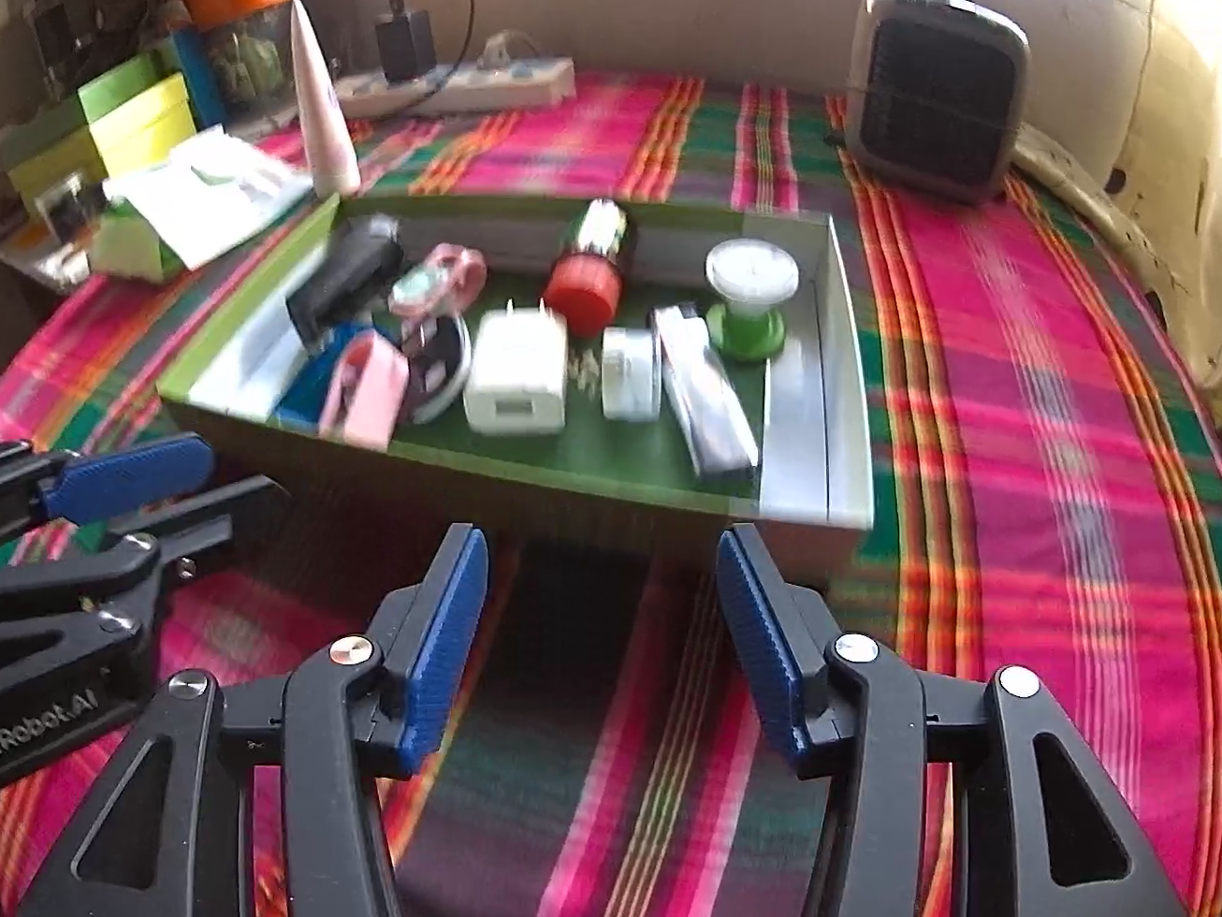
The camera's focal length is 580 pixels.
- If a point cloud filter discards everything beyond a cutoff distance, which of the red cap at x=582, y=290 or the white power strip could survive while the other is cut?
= the red cap
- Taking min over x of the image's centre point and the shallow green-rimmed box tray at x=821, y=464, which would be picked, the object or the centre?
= the centre
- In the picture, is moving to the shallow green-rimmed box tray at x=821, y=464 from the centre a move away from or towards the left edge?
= away from
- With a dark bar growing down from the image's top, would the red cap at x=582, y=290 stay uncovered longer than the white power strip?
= yes
